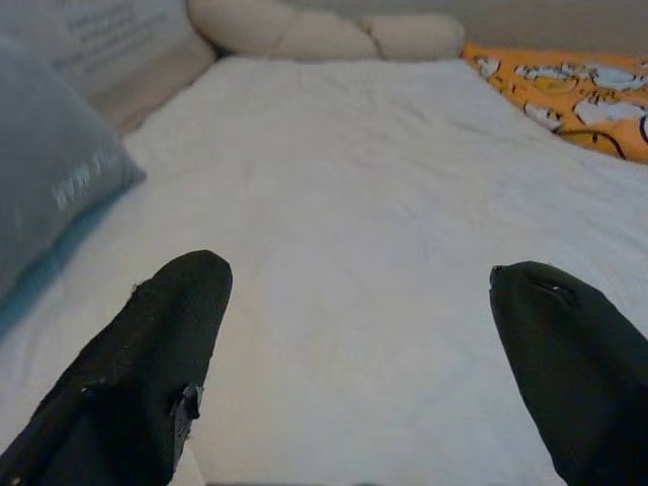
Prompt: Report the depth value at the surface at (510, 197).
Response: approx. 22.2 in

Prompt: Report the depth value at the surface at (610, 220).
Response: approx. 20.6 in

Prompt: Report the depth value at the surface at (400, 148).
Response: approx. 27.2 in

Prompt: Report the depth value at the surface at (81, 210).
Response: approx. 18.4 in

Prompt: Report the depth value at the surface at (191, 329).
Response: approx. 3.0 in

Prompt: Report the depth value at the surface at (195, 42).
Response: approx. 40.1 in

